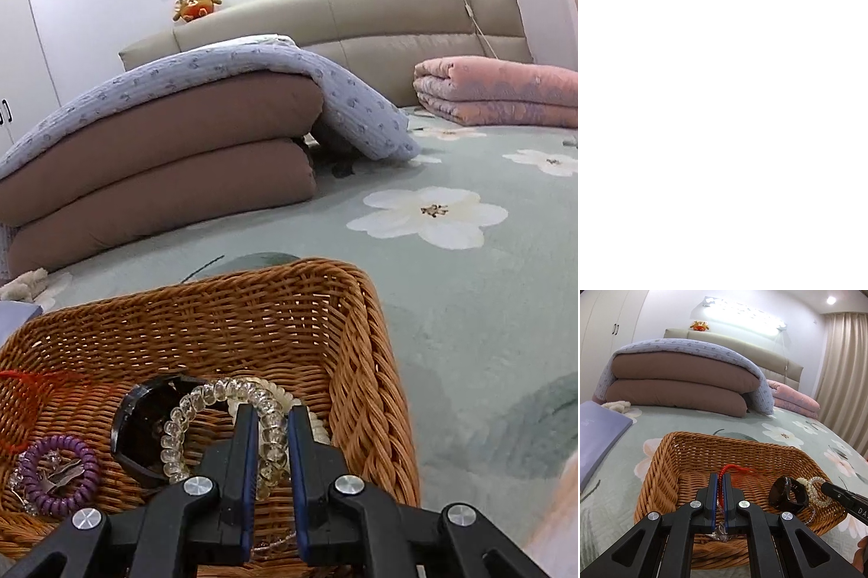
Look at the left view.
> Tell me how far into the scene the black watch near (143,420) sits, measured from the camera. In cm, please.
15.3 centimeters
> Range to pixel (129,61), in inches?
52.2 inches
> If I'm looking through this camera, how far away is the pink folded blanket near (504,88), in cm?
82.4 centimeters
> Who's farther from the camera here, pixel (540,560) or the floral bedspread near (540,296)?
the floral bedspread near (540,296)
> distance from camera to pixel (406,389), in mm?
201 millimeters
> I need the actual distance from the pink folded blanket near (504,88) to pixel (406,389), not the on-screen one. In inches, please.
42.5 inches
